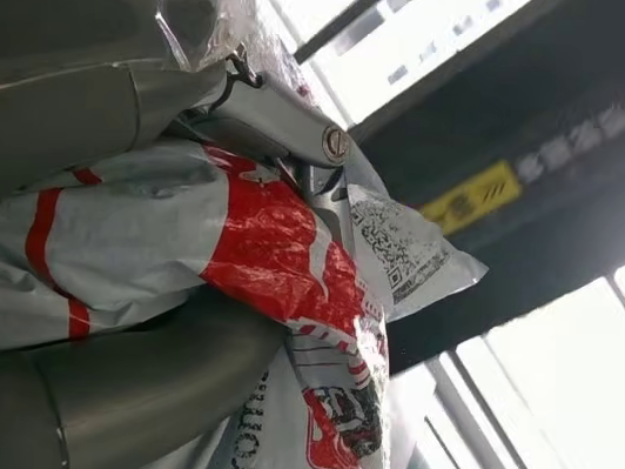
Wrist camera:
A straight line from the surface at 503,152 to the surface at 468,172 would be 2.2 cm long.
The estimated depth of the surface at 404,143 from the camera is 31.1 cm.
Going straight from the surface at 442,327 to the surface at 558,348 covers 207.2 cm.
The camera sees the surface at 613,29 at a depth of 26.3 cm.
